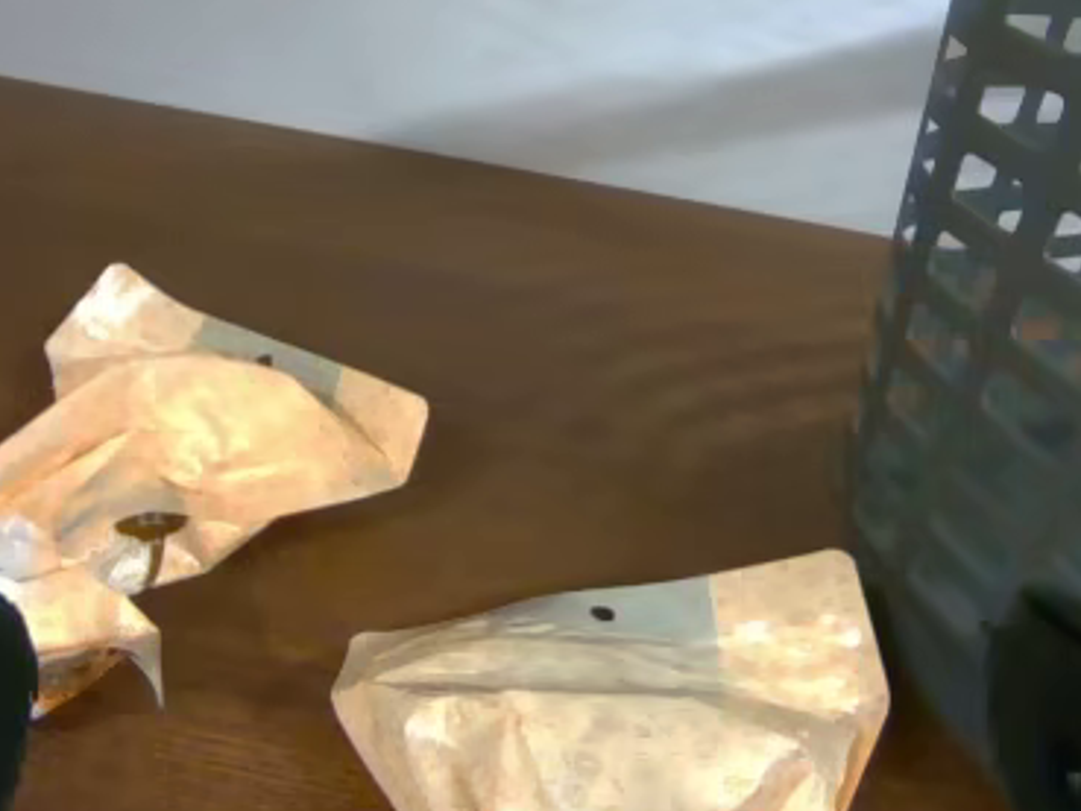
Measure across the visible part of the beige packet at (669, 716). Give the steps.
Physical span ≈ 13.8 cm
Endpoints: (368, 766), (883, 681)
Span in pixels = √((883 - 368)² + (766 - 681)²) = 522 px
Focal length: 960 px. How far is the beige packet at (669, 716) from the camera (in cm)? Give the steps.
Depth = focal length × physical span / span in pixels = 960 × 13.8 / 522 = 25.4 cm
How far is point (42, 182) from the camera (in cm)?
51.5
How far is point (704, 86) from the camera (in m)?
0.59
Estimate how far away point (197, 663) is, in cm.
27.8
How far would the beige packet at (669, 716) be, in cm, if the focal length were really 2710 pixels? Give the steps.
Depth = focal length × physical span / span in pixels = 2710 × 13.8 / 522 = 71.6 cm
